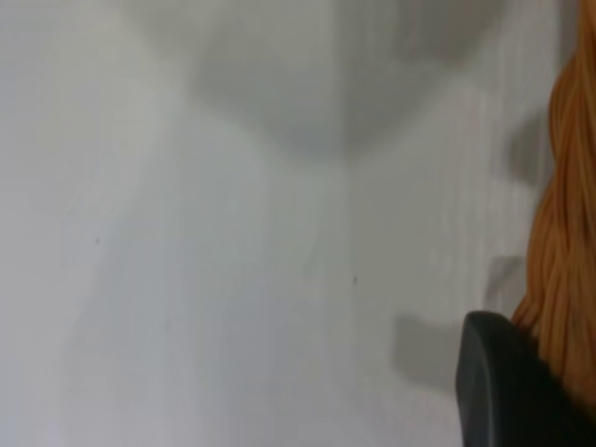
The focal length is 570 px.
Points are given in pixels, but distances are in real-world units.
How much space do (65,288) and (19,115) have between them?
0.279 feet

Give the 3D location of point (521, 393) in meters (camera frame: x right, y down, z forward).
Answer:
(0.036, 0.027, 0.096)

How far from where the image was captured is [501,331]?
0.396 ft

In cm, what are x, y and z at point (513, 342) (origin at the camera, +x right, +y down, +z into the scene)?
(4.2, 2.2, 11.5)

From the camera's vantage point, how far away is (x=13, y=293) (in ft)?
0.96

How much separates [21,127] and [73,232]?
5.7cm

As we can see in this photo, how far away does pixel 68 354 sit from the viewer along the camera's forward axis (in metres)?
0.28

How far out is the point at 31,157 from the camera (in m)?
0.27

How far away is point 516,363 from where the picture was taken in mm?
106

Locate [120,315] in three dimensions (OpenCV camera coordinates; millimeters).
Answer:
(-84, 39, 262)

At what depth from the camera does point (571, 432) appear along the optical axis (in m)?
0.09

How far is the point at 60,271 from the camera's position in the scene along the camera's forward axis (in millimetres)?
277

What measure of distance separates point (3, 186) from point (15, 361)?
91 mm

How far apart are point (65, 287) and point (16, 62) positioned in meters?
0.11

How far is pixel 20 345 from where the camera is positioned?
0.29 m

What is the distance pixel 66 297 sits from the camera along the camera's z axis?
0.28m
